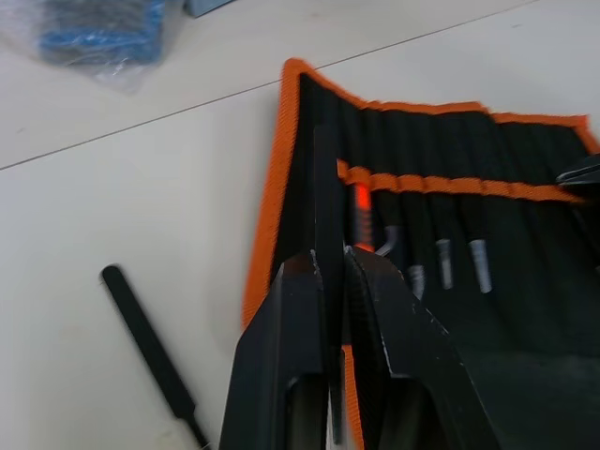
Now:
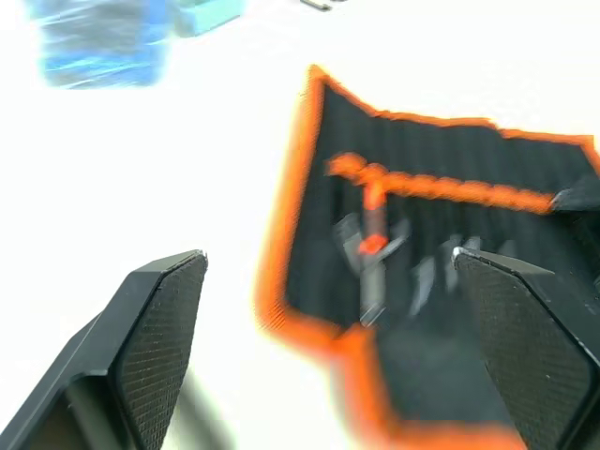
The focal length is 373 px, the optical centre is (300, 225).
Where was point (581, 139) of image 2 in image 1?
[574, 120]
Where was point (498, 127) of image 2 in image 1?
[490, 111]
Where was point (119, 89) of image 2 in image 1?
[116, 69]
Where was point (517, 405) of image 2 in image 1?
on the gripper
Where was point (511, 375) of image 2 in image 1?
on the gripper
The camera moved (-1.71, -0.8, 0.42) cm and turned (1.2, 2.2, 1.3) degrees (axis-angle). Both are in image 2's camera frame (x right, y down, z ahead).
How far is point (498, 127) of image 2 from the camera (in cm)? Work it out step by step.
Same point in image 1: (490, 111)
Lens distortion: small
Without the rotation = (490, 111) rotated by (-1.2, -2.2, -1.3) degrees = (469, 117)
Disparity in x = 469 - 498 = -29 px
Pixels from centre = 469 - 300 = 169 px
Depth = (focal length * move right - pixels from centre * move ahead) / disparity = (373 * (-1.71) - 169 * 0.42) / (-29) = (-637.83 - 70.98) / (-29) = -708.81 / (-29) = 24.4 cm
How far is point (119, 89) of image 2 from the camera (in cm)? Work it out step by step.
Same point in image 1: (116, 69)
Lens distortion: small
Without the rotation = (116, 69) rotated by (-1.2, -2.2, -1.3) degrees = (96, 79)
Disparity in x = 96 - 119 = -23 px
Pixels from centre = 96 - 300 = -204 px
Depth = (focal length * move right - pixels from centre * move ahead) / disparity = (373 * (-1.71) - (-204) * 0.42) / (-23) = (-637.83 - (-85.68)) / (-23) = -552.15 / (-23) = 24.0 cm
